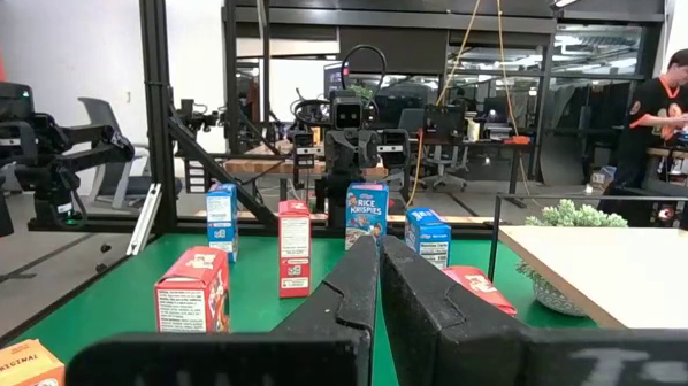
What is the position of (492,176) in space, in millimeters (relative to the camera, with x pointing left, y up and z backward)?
(-2058, 231, -5145)

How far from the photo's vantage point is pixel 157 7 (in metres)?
0.700

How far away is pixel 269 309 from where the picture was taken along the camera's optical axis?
0.495 m

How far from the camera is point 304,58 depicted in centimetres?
481.6

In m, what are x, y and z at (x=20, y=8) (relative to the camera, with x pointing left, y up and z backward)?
(2.762, 1.576, -3.226)

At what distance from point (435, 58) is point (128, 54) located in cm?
345.4

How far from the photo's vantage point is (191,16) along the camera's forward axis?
339.8 cm

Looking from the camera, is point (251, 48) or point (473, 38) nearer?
point (251, 48)

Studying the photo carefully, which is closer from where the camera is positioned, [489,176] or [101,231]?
[101,231]

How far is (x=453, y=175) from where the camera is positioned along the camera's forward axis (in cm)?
518.9

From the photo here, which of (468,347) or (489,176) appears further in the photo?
(489,176)

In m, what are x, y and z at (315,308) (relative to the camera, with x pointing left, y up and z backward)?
(0.005, -0.020, -0.066)

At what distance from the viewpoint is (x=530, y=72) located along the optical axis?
489.6cm

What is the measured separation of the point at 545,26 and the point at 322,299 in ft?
19.147

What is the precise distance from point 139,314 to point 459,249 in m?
0.547

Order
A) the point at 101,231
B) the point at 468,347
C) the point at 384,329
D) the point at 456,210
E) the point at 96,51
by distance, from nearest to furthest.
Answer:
the point at 468,347
the point at 384,329
the point at 101,231
the point at 96,51
the point at 456,210

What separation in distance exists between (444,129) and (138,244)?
450.9cm

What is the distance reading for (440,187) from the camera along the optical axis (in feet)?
17.112

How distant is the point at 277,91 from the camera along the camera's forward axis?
4.882 metres

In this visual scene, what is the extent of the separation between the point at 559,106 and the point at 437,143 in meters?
1.787

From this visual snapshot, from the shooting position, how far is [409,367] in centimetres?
7.7

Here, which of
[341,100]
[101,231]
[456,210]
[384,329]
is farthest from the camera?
[456,210]

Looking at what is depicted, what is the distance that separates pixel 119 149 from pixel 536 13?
5.370 meters
